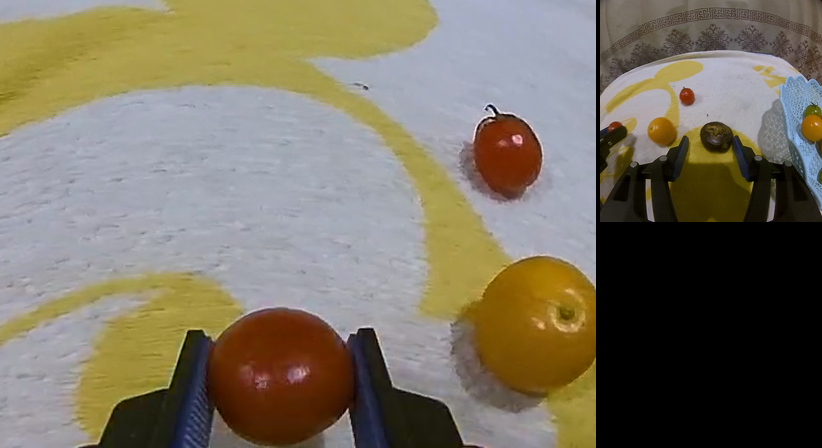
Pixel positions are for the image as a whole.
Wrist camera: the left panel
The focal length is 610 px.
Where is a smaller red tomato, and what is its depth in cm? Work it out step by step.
Position in the image: (508, 153)
Edge pixels: (508, 114), (508, 198)
Size in pixels = 198 − 114 = 84 px
True size ≈ 3.0 cm
Distance = focal length × true size / size in pixels = 610 × 3.0 / 84 = 21.8 cm
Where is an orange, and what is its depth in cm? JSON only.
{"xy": [539, 325], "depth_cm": 13.8}
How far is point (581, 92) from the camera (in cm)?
26.2
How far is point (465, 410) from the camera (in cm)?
15.4
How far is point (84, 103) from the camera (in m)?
0.213
